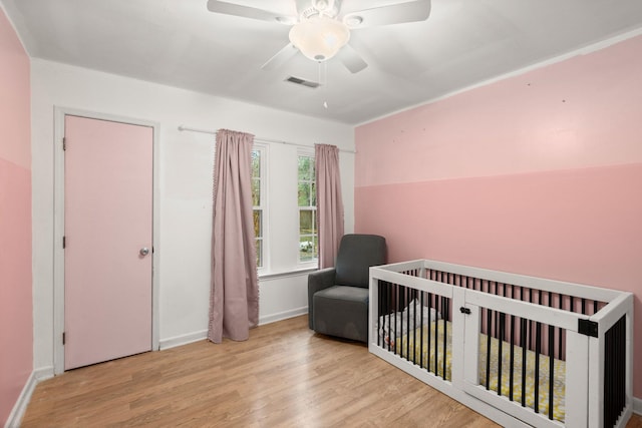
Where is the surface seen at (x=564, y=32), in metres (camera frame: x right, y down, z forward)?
(1.61, -1.20, 1.97)

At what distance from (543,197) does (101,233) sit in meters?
3.66

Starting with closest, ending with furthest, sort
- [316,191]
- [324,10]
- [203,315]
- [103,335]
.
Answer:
[324,10]
[103,335]
[203,315]
[316,191]

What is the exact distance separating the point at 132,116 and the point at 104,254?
4.06ft

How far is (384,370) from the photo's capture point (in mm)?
2453

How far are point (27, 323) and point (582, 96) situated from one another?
4343 mm

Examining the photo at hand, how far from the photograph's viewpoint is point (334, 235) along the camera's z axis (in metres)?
3.85

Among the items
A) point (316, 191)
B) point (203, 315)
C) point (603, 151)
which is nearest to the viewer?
point (603, 151)

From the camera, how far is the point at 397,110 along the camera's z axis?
140 inches

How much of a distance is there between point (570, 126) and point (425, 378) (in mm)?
2198

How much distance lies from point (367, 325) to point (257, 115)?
2.53 meters

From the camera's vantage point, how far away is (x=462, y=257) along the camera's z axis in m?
2.91

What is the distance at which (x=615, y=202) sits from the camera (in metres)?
2.04

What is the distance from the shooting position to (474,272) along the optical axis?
2.77m

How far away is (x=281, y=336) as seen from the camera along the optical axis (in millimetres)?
3094

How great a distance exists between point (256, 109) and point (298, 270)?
77.2 inches

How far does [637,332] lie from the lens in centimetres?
197

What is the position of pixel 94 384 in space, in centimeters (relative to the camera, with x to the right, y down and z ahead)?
(-171, 129, 225)

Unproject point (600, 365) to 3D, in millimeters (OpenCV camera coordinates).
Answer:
(1387, 752, 1477)

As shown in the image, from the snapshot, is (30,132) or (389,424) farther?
(30,132)

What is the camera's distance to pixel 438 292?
88.3 inches

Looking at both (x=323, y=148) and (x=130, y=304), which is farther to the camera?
(x=323, y=148)

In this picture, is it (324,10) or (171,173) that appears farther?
(171,173)
